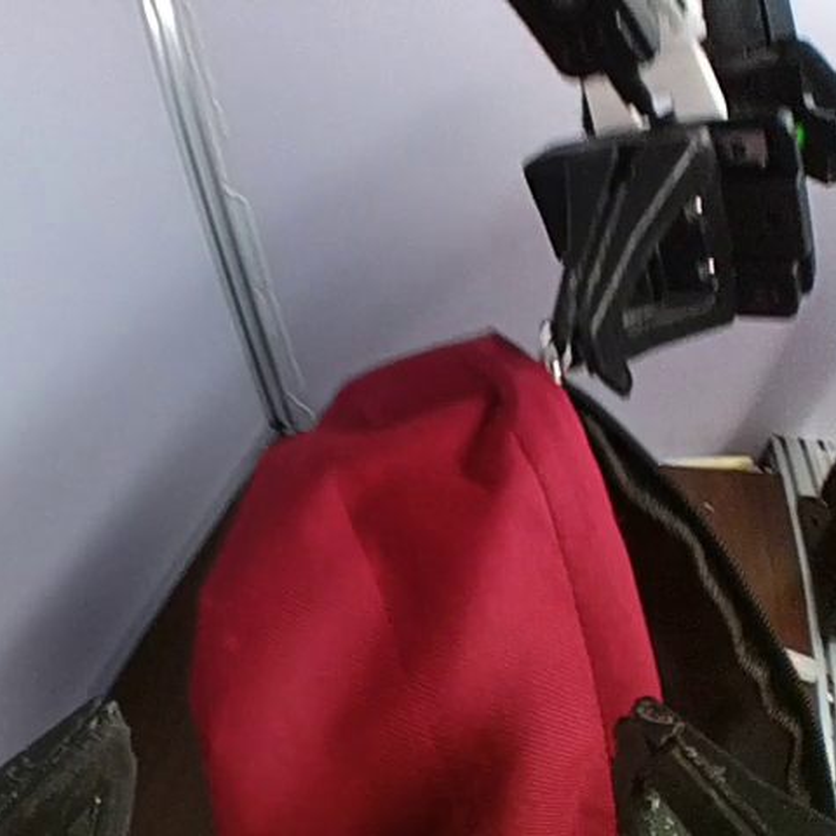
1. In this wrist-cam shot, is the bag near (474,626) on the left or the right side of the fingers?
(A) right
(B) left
A
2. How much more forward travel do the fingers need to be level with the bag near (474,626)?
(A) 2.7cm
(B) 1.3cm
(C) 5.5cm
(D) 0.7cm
A
